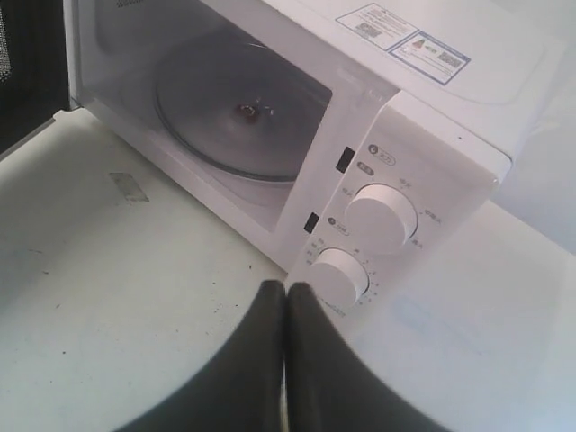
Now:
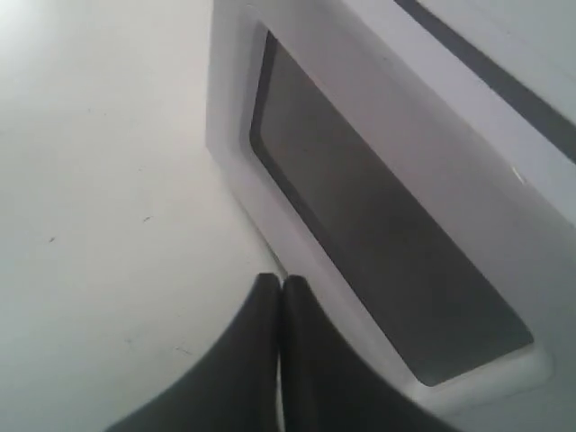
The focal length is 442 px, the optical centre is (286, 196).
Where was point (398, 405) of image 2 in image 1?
on the gripper
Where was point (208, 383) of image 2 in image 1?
on the gripper
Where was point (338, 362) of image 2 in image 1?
on the gripper
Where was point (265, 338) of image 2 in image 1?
on the gripper
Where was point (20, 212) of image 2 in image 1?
out of view
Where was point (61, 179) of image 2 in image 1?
out of view
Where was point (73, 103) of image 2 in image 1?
out of view
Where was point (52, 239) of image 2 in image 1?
out of view
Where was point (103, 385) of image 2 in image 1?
out of view
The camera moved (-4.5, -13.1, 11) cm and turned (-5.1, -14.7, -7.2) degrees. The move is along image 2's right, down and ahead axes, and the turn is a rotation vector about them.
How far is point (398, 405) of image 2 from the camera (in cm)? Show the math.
Same point in image 1: it moves with the camera, so can't triangulate
Depth ~ 6.7 cm
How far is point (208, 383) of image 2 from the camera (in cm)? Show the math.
Same point in image 1: it moves with the camera, so can't triangulate
Depth ~ 7.0 cm
